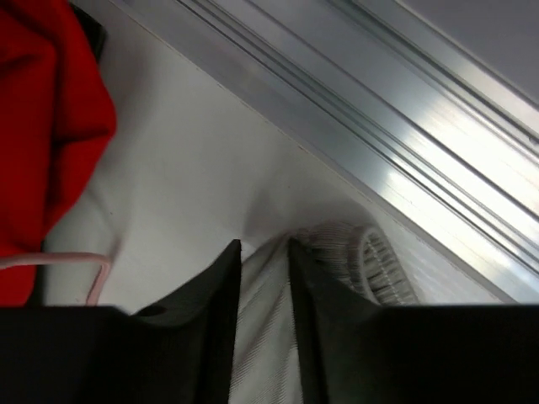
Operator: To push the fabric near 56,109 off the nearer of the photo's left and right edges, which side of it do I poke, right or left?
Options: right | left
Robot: right
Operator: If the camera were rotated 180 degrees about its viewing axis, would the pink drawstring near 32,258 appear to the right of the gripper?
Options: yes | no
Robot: yes
